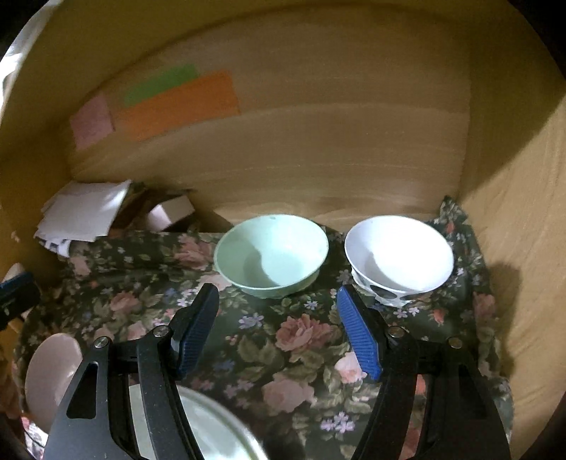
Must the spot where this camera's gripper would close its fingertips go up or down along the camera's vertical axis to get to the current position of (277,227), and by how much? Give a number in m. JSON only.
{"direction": "up", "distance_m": 0.047}

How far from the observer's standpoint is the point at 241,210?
342 mm

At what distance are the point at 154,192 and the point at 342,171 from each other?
0.31 metres

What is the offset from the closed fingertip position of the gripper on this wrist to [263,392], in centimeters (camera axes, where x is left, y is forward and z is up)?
(1.4, 4.1, -11.5)

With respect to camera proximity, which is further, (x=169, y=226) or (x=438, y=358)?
(x=169, y=226)

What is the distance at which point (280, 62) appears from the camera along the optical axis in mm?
196

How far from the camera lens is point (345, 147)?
25.4cm

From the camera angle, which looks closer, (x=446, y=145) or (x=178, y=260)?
(x=446, y=145)

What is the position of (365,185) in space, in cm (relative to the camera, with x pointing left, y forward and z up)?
(-12.2, 28.1, 6.8)

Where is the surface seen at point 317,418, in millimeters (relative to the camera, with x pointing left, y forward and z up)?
(-36, 141, -163)

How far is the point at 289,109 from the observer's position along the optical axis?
0.23 metres

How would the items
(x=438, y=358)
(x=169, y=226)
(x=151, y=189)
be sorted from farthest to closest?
(x=151, y=189) > (x=169, y=226) > (x=438, y=358)

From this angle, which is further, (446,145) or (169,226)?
(169,226)

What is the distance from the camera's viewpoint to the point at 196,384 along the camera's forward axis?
177 mm

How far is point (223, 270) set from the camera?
0.847 feet

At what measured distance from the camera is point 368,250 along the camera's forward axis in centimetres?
28.7

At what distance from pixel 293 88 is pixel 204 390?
13.59 inches

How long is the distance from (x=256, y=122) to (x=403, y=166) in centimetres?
20.3

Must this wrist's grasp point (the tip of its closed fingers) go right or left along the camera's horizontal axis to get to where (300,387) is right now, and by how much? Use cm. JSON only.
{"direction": "right", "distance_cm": 2.1}

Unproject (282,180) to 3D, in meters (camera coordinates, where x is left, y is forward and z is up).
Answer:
(-0.008, 0.299, 0.076)

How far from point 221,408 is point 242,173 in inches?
11.24

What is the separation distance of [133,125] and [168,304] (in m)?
0.29

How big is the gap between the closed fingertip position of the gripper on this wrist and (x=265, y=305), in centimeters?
13.5

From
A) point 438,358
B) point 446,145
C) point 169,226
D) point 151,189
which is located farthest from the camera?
point 151,189

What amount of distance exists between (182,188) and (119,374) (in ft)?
1.05

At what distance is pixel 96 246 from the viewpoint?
0.25 m

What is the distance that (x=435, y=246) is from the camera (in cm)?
23.3
